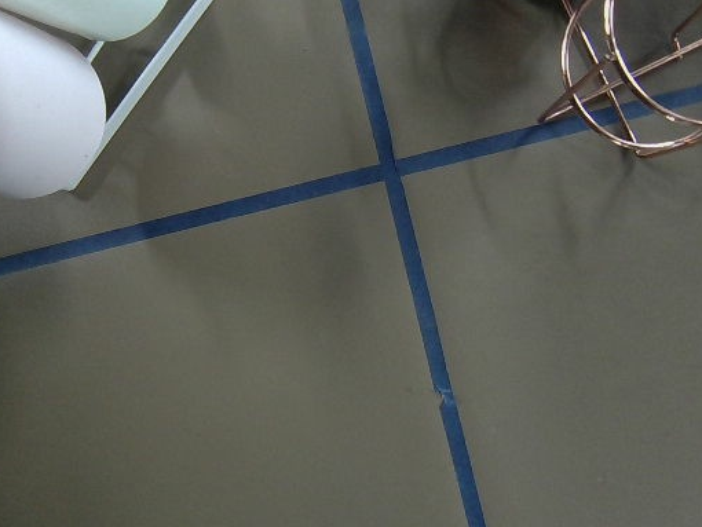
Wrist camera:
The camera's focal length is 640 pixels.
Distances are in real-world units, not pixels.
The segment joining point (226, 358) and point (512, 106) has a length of 22 centimeters.
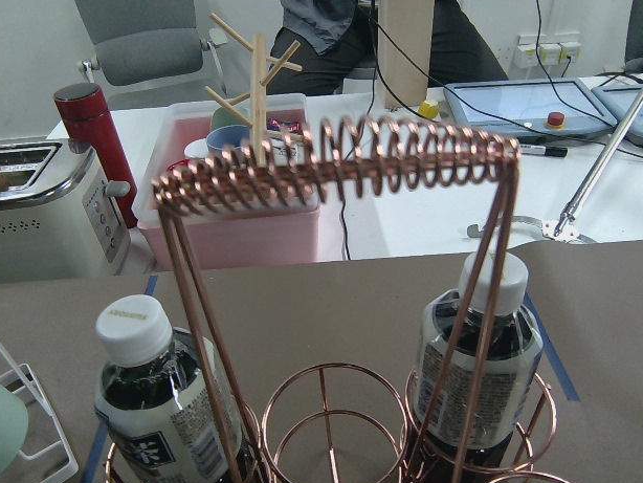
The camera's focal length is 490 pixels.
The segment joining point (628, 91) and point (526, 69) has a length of 150 centimeters.
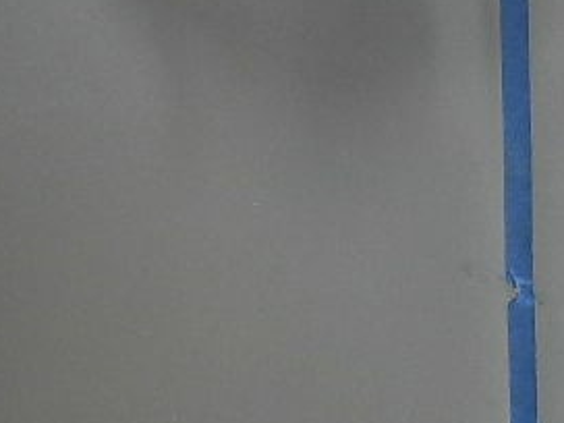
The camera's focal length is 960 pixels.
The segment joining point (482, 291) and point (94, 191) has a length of 14 centimeters.
